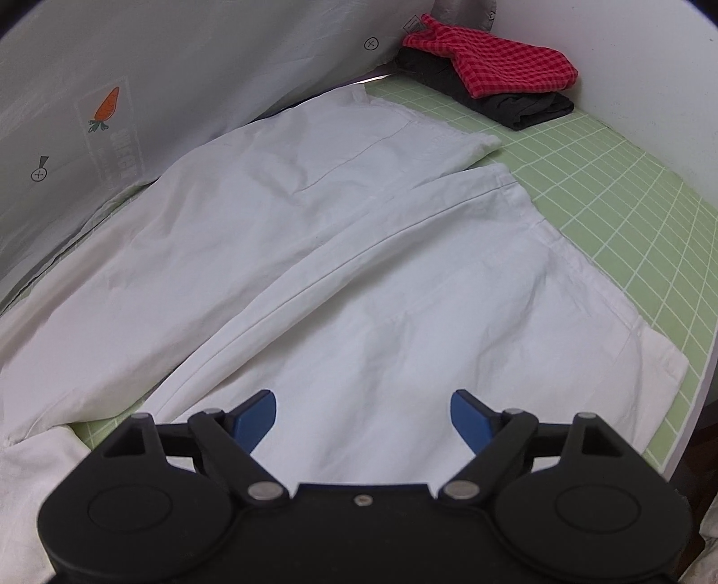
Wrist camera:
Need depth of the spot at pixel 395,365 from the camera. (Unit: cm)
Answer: 23.7
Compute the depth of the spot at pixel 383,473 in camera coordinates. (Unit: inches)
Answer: 7.8
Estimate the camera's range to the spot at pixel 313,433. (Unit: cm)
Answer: 21.3
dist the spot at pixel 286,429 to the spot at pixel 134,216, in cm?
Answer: 36.1
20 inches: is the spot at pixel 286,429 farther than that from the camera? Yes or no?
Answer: No
